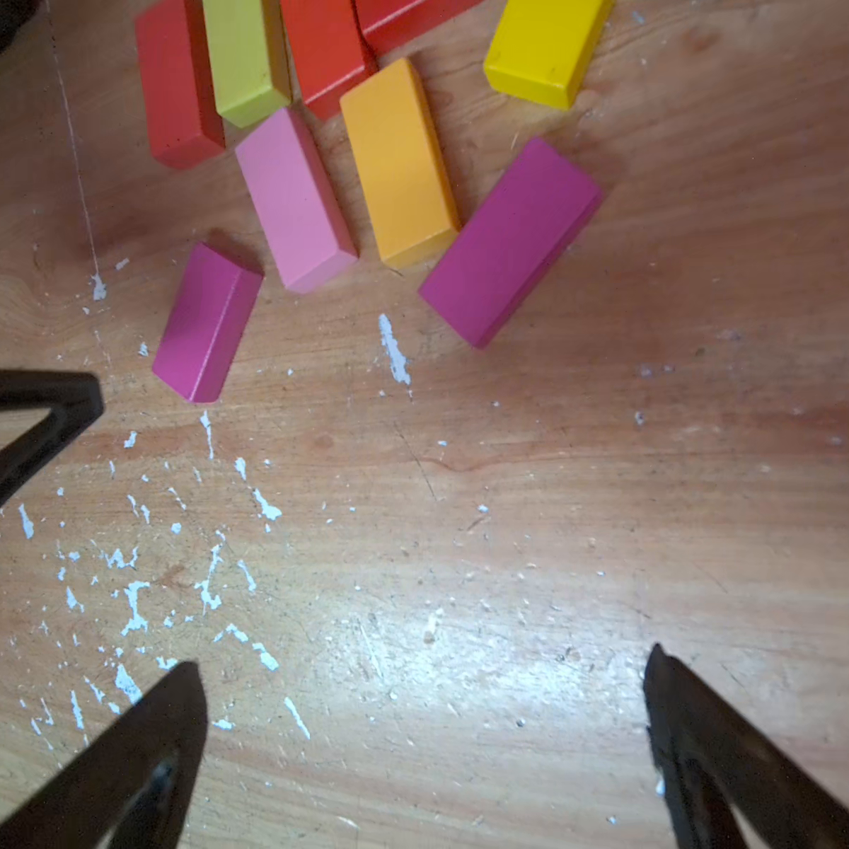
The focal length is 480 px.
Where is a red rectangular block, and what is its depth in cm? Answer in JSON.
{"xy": [334, 60], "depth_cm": 17.9}
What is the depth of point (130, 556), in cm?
25.1
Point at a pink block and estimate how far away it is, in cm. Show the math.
Position in the image: (277, 154)
Edges: (258, 215), (331, 186)
Size in pixels = √((331 - 258)² + (215 - 186)²) = 79 px
Real size ≈ 3.2 cm
Distance = focal length · real size / size in pixels = 480 · 3.2 / 79 = 19.4 cm
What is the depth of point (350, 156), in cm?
19.5
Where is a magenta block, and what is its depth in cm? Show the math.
Position in the image: (541, 204)
Edges: (474, 215), (546, 273)
Size in pixels = √((546 - 474)² + (273 - 215)²) = 92 px
Real size ≈ 3.0 cm
Distance = focal length · real size / size in pixels = 480 · 3.0 / 92 = 15.7 cm
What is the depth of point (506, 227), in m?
0.16
